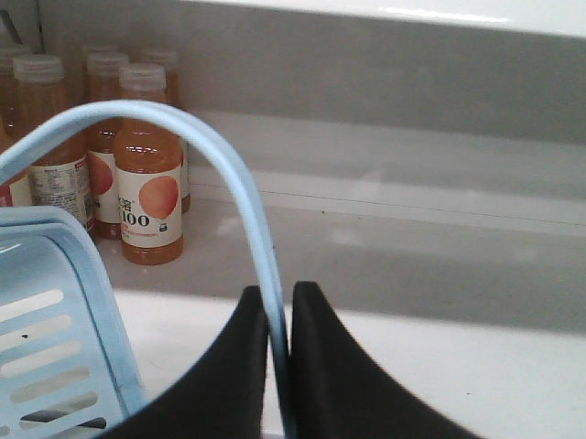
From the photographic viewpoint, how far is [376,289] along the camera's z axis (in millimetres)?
477

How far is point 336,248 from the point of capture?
544 mm

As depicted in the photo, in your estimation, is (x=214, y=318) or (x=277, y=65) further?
(x=277, y=65)

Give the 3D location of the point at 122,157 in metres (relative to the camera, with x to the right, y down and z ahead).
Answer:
(-0.147, -0.038, 0.417)

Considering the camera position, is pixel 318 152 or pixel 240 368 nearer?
pixel 240 368

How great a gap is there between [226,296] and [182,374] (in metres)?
0.104

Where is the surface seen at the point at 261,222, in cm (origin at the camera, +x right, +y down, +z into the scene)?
(-0.5, 0.6, 11.3)

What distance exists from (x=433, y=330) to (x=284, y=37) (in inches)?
14.51

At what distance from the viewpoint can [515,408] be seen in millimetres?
352

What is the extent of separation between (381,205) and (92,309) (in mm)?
451

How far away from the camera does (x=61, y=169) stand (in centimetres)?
41.7

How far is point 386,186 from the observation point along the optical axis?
0.614 metres

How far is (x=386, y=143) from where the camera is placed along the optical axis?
587 mm

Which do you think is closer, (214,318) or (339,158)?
(214,318)

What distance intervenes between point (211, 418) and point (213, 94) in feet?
1.804

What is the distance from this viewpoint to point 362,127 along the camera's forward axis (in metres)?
0.581

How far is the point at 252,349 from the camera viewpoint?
3.25 inches
